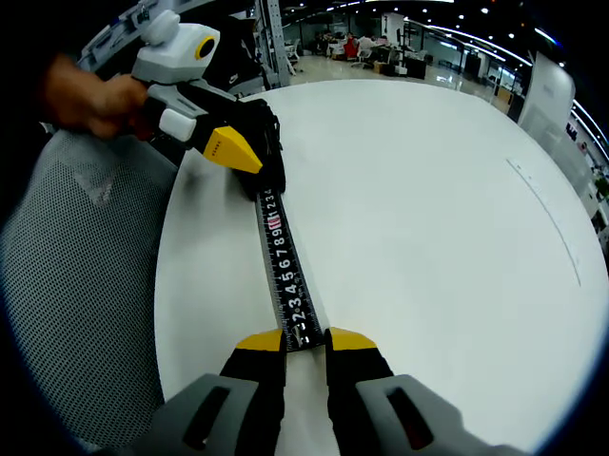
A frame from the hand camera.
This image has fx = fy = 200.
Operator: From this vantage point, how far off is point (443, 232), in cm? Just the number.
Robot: 15.9
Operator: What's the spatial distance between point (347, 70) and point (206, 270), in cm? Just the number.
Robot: 442.0
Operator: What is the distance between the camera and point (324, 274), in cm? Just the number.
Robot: 15.0
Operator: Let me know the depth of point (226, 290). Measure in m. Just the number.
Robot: 0.148
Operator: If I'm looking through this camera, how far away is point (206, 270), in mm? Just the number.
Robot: 159
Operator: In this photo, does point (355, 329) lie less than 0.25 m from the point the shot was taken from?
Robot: yes
